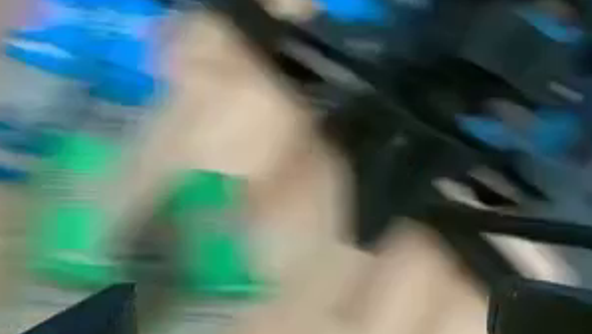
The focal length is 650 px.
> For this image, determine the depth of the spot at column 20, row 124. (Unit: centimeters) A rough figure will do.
The estimated depth of the spot at column 20, row 124 from the camera is 37 cm.
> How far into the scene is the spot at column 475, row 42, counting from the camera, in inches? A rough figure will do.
The range from the camera to the spot at column 475, row 42 is 16 in.
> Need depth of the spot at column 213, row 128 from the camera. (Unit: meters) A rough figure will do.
Relative to the camera, the spot at column 213, row 128 sits at a depth of 0.67 m.
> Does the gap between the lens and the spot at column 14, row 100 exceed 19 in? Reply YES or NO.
NO
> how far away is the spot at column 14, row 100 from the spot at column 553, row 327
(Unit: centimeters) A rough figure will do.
Measured point to point, the spot at column 553, row 327 and the spot at column 14, row 100 are 34 cm apart.
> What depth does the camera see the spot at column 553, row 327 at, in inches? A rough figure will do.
The depth of the spot at column 553, row 327 is 3 in.
